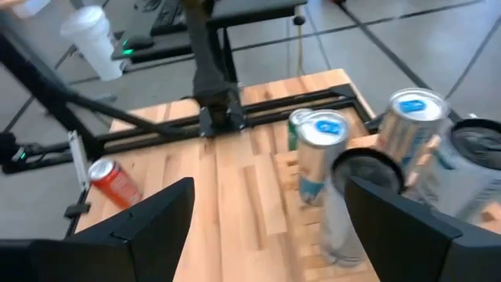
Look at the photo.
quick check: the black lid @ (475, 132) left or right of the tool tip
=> right
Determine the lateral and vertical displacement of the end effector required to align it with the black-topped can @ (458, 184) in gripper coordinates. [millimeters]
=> right: 160, down: 48
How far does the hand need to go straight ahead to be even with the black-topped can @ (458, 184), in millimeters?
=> 83
